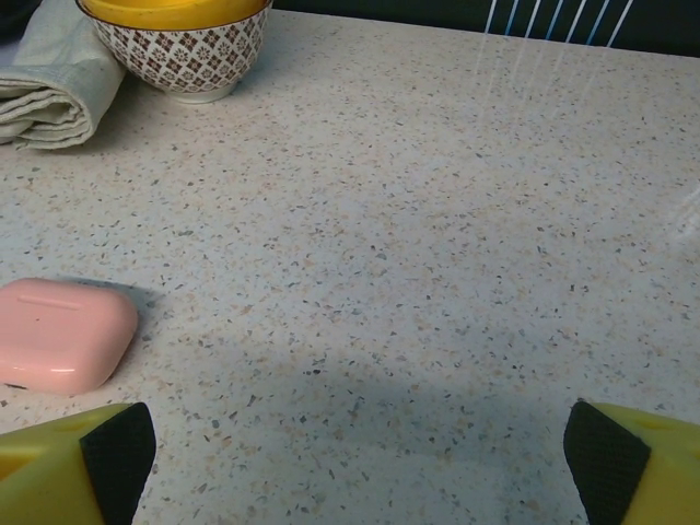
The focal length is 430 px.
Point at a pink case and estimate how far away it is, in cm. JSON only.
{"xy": [60, 334], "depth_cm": 15.8}
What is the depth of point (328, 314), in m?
0.193
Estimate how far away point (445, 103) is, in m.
0.307
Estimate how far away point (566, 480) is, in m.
0.153
